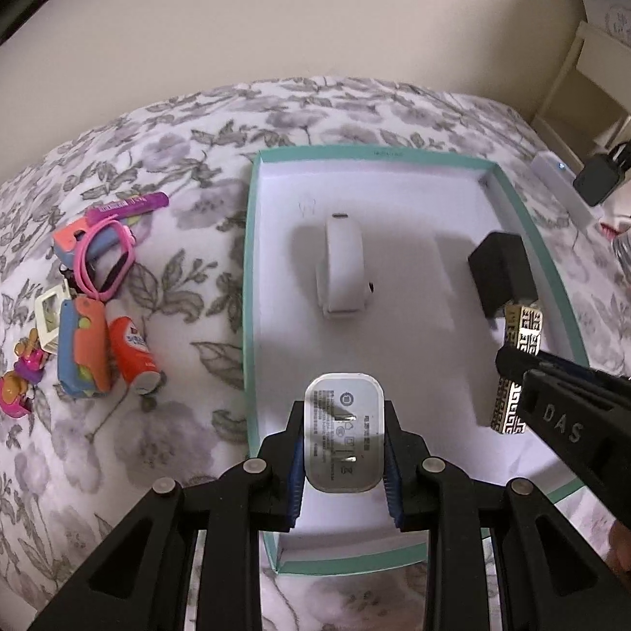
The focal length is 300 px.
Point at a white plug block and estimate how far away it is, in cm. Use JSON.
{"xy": [343, 427], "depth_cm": 9.7}
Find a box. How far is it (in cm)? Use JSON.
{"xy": [251, 272], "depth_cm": 17.3}
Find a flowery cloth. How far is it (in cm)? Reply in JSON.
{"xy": [186, 437], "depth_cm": 16.0}
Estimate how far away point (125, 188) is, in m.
0.230
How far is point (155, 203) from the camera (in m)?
0.210
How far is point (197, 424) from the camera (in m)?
0.163
